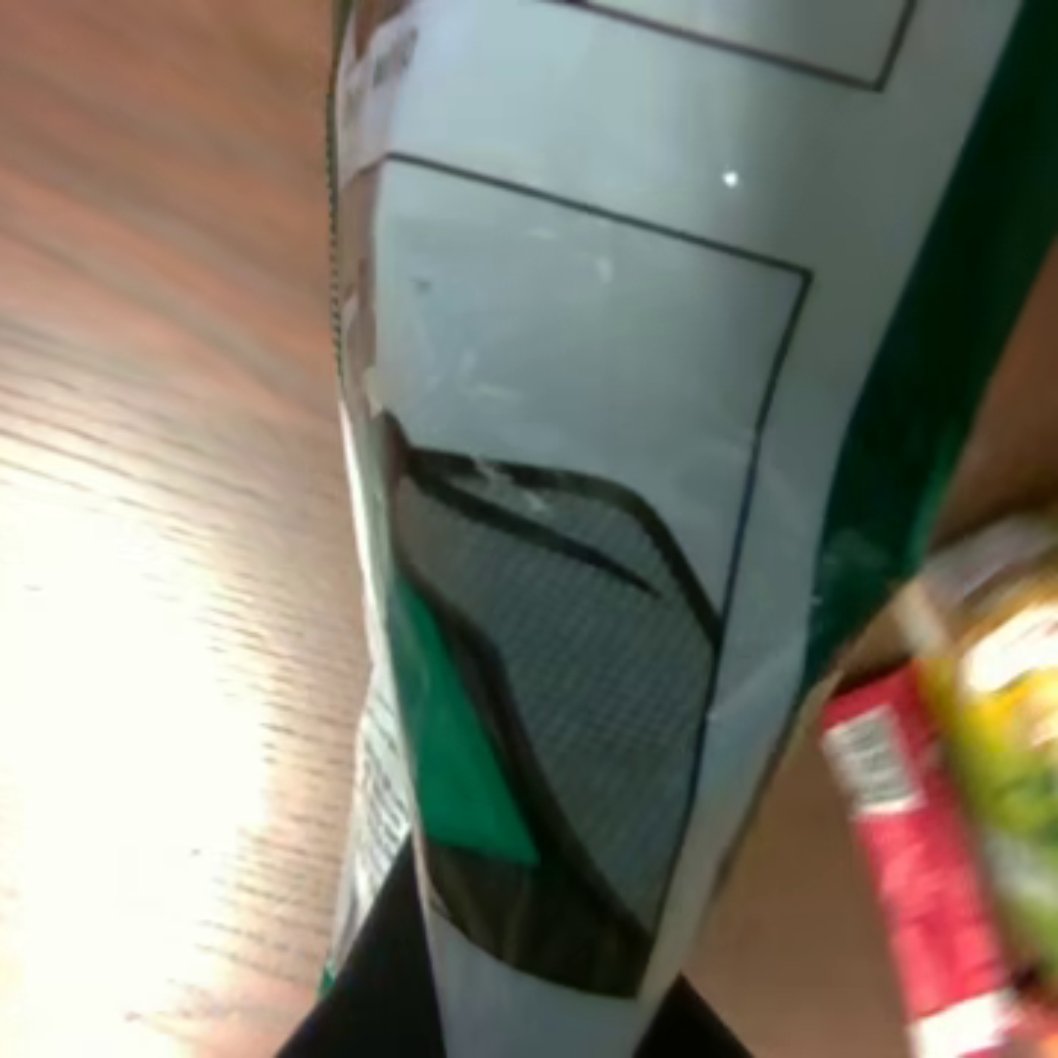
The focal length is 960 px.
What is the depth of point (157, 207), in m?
0.212
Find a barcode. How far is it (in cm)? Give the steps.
Position in the image: (862, 739)
Endpoints: (855, 719), (887, 811)
Size in pixels = sqrt((887 - 855)^2 + (811 - 719)^2) = 97 px
Real size: about 2.7 cm
Distance from the camera = focal length * real size / size in pixels = 960 * 2.7 / 97 = 26.7 cm
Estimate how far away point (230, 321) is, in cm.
22.2
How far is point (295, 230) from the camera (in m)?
0.217
